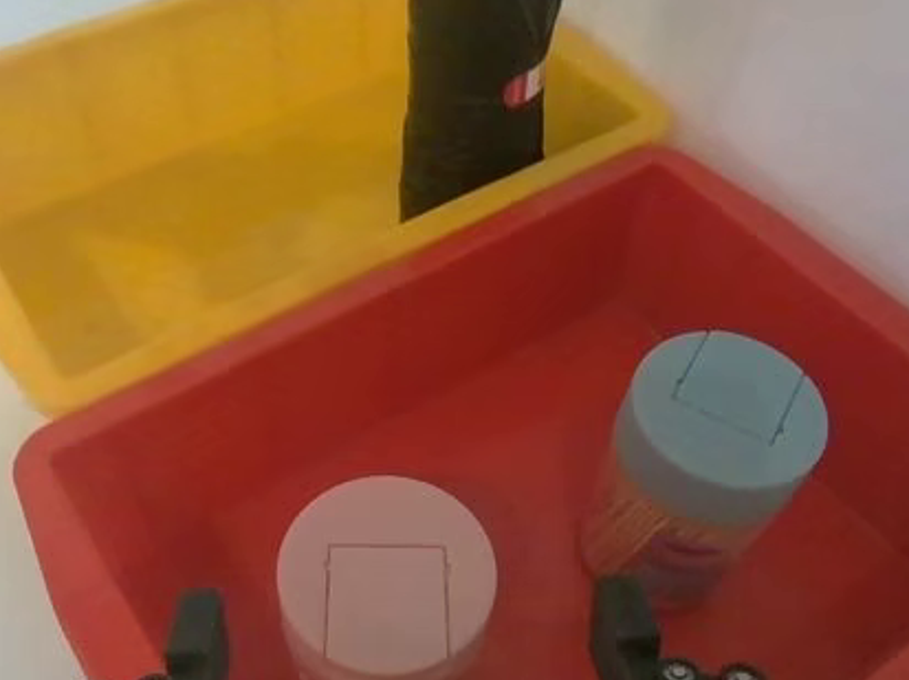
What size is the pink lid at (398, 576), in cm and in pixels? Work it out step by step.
Actual size ≈ 4.8 cm
Opposite edges: (278, 576), (496, 576)
Size in pixels = 496 - 278 = 218 px
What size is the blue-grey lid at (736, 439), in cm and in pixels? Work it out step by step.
Actual size ≈ 4.7 cm
Opposite edges: (640, 368), (797, 485)
Size in pixels = √((797 - 640)² + (485 - 368)²) = 196 px
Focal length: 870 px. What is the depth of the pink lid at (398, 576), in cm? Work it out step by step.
Distance from the camera = focal length × actual size / size in pixels = 870 × 4.8 / 218 = 19.2 cm
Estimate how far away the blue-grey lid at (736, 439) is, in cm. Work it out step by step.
Distance from the camera = focal length × actual size / size in pixels = 870 × 4.7 / 196 = 20.9 cm
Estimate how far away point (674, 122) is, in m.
0.315
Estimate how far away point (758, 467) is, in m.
0.206
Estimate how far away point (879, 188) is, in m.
0.269
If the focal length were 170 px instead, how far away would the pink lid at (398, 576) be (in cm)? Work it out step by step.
Distance from the camera = focal length × actual size / size in pixels = 170 × 4.8 / 218 = 3.7 cm
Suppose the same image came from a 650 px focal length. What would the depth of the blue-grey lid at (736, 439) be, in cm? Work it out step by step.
Distance from the camera = focal length × actual size / size in pixels = 650 × 4.7 / 196 = 15.6 cm
